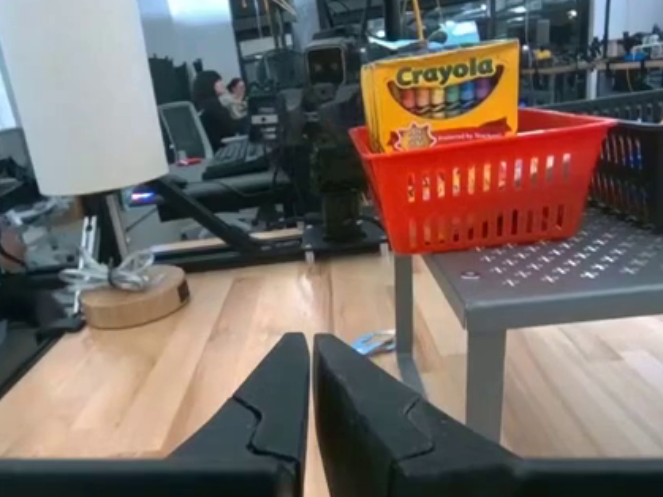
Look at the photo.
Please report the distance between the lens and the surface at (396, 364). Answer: 0.467 m
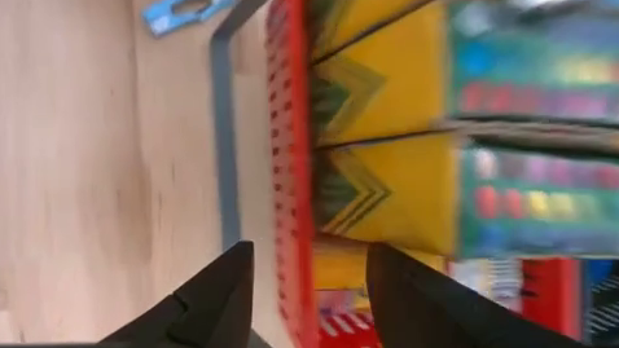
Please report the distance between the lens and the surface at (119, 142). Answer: 0.289 m
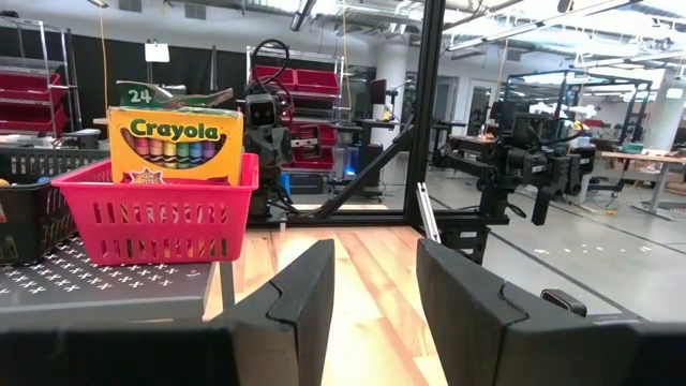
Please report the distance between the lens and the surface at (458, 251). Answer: 0.873 m
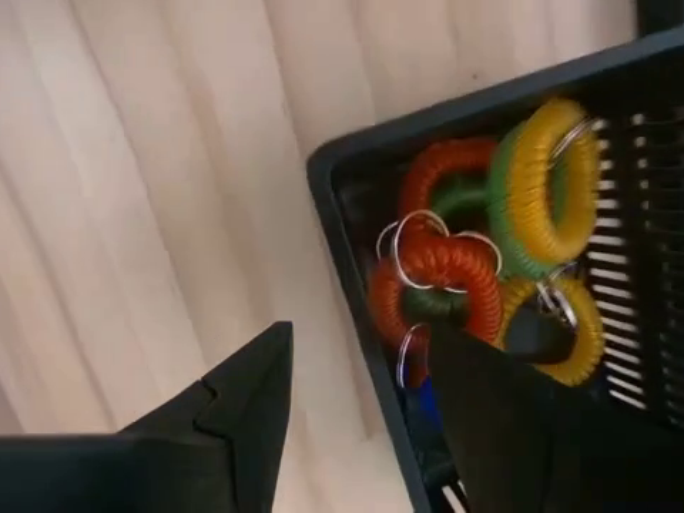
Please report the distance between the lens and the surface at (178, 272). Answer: 0.154 m
